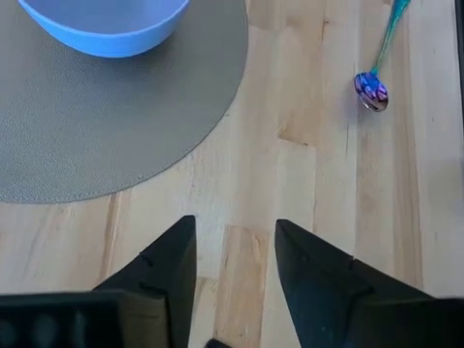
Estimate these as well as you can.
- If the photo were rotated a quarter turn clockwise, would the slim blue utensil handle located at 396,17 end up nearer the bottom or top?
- bottom
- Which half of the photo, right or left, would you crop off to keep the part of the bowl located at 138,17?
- right
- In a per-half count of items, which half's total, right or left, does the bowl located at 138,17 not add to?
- right
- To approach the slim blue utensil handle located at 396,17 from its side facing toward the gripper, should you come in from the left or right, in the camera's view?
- left
